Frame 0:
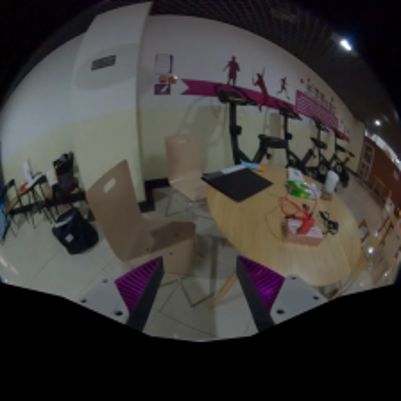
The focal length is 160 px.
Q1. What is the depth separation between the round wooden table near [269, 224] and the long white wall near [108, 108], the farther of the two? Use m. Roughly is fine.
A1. 0.5 meters

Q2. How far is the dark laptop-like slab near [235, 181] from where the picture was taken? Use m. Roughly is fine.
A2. 0.8 meters

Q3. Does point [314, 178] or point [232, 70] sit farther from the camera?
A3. point [314, 178]

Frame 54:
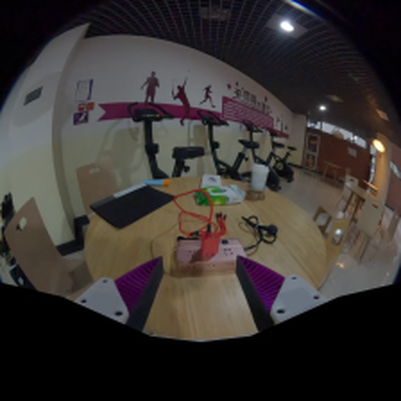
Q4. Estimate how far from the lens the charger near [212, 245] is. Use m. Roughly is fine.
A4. 0.3 meters

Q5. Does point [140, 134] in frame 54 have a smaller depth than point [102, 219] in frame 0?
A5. no

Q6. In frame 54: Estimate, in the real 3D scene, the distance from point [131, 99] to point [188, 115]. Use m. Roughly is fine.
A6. 1.0 meters

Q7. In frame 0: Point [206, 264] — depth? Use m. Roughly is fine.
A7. 1.3 meters

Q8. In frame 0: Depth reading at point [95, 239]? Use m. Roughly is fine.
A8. 1.3 meters

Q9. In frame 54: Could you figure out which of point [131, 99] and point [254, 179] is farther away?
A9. point [131, 99]

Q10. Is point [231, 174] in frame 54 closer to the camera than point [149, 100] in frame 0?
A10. no

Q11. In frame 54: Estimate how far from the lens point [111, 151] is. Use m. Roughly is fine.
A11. 1.7 meters

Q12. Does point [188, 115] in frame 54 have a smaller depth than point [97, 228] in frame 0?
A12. no

